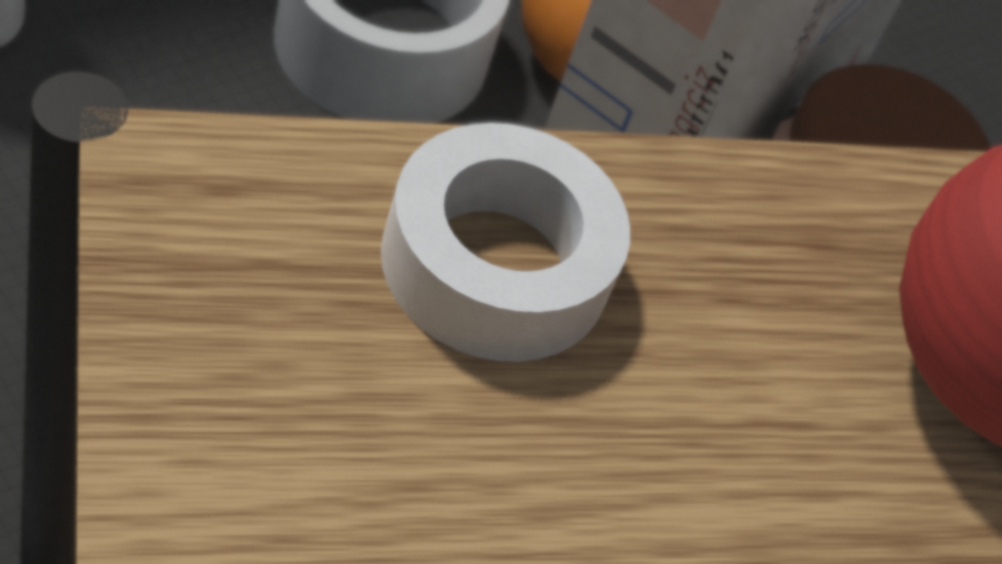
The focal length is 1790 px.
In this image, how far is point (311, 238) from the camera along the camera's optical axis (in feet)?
1.330

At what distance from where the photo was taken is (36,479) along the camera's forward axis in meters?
0.527

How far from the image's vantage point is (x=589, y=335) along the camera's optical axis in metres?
0.407

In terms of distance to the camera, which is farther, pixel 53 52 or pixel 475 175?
pixel 53 52

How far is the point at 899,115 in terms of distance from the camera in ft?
2.118

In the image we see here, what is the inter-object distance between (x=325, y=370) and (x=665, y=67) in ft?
0.782

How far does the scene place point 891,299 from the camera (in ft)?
1.423

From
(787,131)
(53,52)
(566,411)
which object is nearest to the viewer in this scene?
(566,411)

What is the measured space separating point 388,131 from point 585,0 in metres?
0.346

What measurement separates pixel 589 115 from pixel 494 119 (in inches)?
6.95

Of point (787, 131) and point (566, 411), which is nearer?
point (566, 411)

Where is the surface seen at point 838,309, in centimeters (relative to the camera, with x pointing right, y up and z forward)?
(8.1, -0.6, 42.8)

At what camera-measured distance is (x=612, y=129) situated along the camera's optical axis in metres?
0.618

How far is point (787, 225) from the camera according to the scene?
1.446 feet

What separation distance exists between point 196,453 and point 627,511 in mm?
91

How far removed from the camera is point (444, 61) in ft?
2.463

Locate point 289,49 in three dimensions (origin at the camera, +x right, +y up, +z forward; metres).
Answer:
(-0.091, 0.100, 0.771)

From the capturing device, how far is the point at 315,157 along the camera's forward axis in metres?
0.420

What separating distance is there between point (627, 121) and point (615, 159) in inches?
6.78

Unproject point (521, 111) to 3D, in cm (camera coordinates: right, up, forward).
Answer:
(0.9, 7.6, 80.0)

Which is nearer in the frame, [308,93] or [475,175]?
[475,175]

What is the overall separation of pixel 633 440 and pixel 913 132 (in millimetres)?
290

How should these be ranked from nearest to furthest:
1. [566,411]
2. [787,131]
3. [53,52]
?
[566,411] < [787,131] < [53,52]
